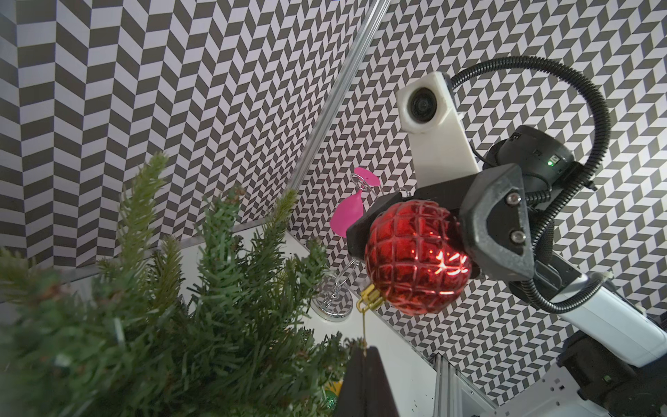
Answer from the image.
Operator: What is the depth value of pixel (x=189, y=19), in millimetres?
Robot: 326
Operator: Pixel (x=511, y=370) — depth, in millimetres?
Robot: 687
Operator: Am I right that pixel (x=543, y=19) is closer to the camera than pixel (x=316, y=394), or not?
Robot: No
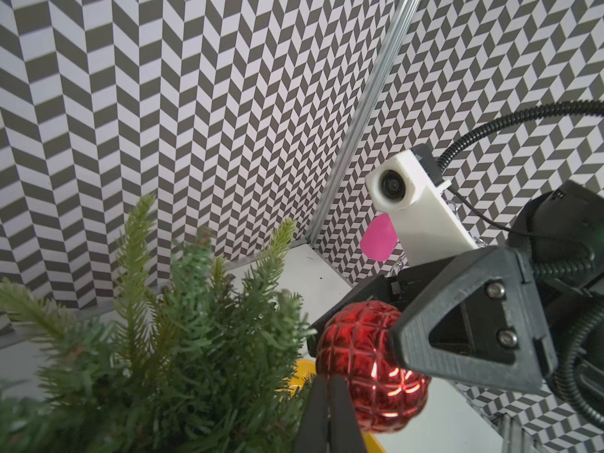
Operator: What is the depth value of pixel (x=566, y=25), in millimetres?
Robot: 435
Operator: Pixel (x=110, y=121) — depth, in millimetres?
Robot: 340
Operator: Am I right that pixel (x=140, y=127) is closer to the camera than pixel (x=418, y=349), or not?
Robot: No
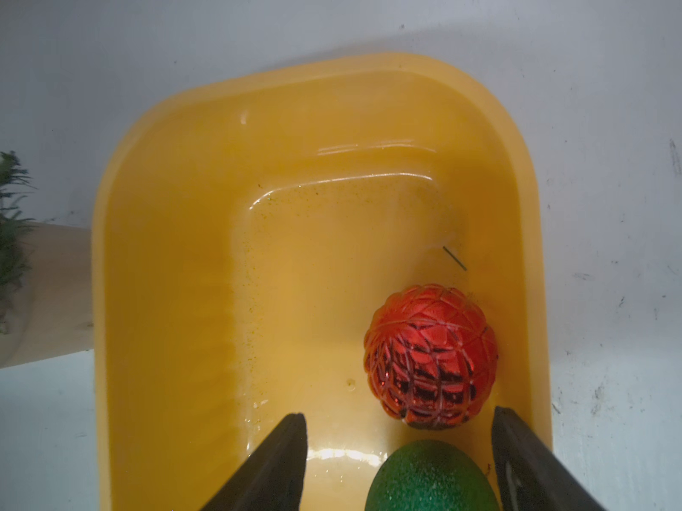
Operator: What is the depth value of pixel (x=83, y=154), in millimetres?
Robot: 220
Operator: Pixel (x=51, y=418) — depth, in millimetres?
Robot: 213
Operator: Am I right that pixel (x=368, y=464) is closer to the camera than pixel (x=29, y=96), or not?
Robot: Yes
